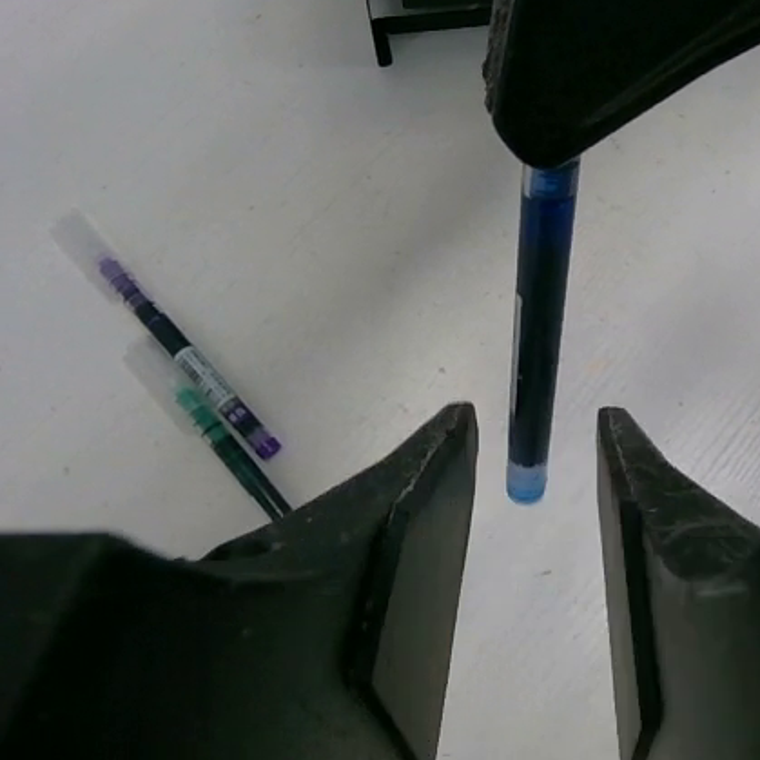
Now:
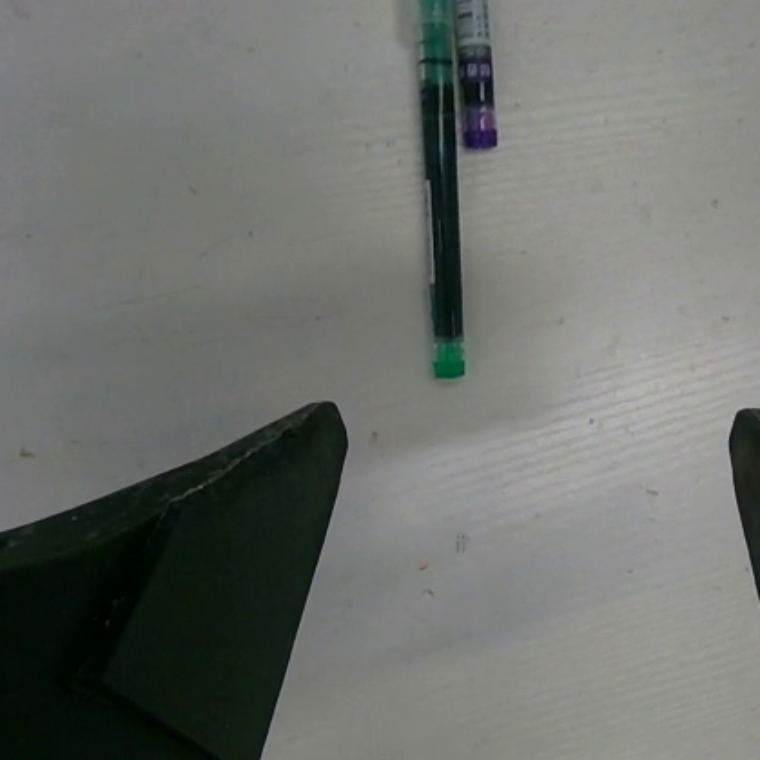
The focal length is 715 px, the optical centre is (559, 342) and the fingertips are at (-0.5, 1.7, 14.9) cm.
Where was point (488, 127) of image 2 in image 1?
[268, 437]
